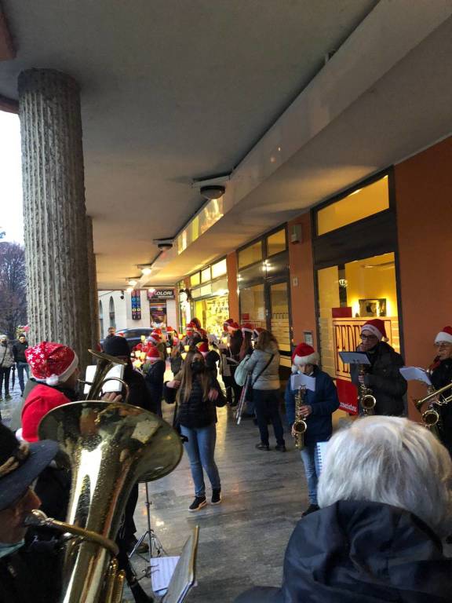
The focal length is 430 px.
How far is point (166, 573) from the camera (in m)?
2.96
